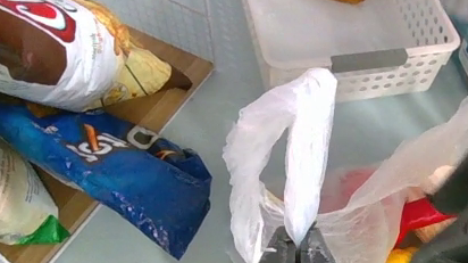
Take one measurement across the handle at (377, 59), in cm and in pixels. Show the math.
Real size ≈ 8.1 cm
Edge pixels: (330, 64), (407, 57)
Size in pixels = √((407 - 330)² + (64 - 57)²) = 77 px
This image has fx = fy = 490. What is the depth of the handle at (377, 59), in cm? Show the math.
Distance from the camera = focal length · real size / size in pixels = 490 · 8.1 / 77 = 51.5 cm
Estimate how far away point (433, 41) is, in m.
0.55
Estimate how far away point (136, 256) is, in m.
0.45
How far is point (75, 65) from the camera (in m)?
0.37
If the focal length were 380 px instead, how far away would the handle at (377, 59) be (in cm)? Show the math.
Distance from the camera = focal length · real size / size in pixels = 380 · 8.1 / 77 = 40.0 cm
